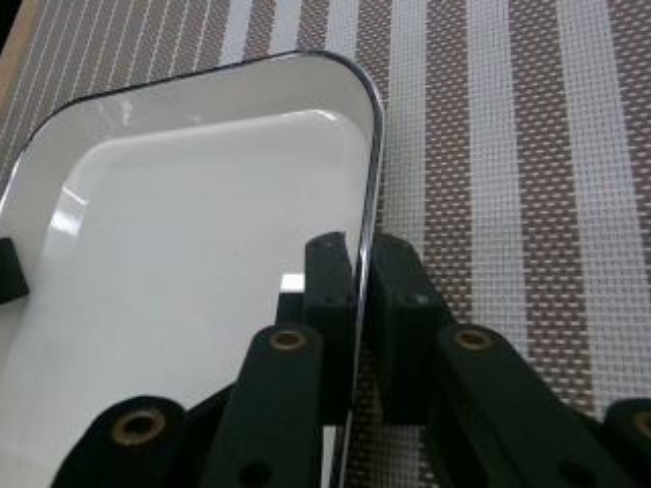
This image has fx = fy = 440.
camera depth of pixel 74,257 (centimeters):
16.5
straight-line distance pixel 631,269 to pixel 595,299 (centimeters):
0.9
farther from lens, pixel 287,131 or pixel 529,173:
pixel 287,131
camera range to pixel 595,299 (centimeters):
9.1
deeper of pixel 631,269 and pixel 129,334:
pixel 129,334
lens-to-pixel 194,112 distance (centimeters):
15.4
